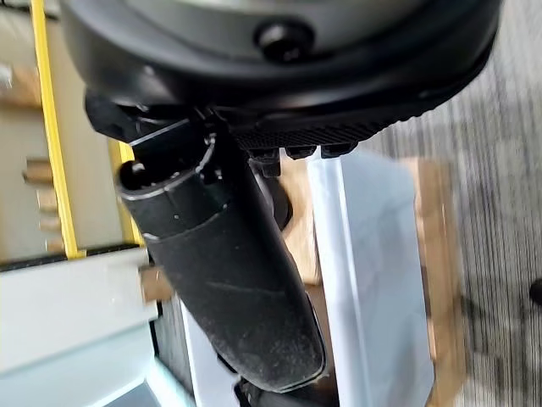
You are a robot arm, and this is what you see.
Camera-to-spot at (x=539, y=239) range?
Approx. 0.429 metres.
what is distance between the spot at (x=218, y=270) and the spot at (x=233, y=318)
Approx. 0.016 metres.
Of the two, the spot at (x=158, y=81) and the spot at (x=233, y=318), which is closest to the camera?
The spot at (x=158, y=81).
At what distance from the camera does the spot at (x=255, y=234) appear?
Approx. 0.063 metres.
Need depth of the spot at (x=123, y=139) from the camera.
Approx. 0.061 metres.
